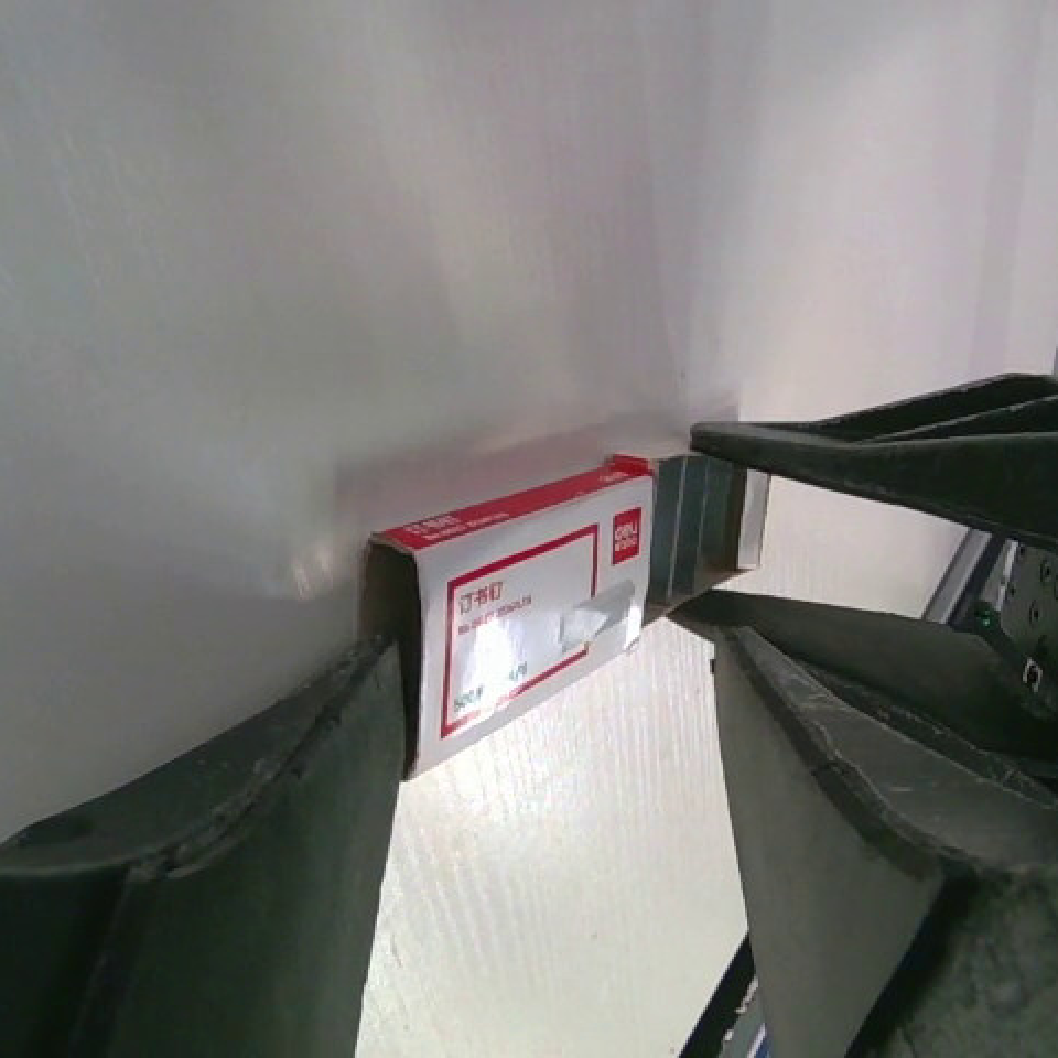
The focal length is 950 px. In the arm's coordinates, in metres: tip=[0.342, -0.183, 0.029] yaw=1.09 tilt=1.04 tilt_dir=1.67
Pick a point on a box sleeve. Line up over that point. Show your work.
Box sleeve: pixel (521, 622)
Where the gripper would land: (483, 622)
Offset right in the image ≈ 0.010 m
Offset up in the image ≈ -0.004 m
Image right, in the arm's axes = (cos(yaw), sin(yaw)) = (cos(1.09), sin(1.09)) = (0.462, 0.887)
Image up, in the arm's axes = (-sin(yaw), cos(yaw)) = (-0.887, 0.462)
Move = offset right × image right + offset up × image up = 0.010 × (0.462, 0.887) + (-0.004) × (-0.887, 0.462) = (0.008, 0.007) m
Goal = tip + move = (0.342, -0.183) + (0.008, 0.007) = (0.350, -0.176) m
Length of the move = √(0.008² + 0.007²) = 0.011 m
Lined up before moving (within 0.02 m)? 0.011 < 0.02, so yes
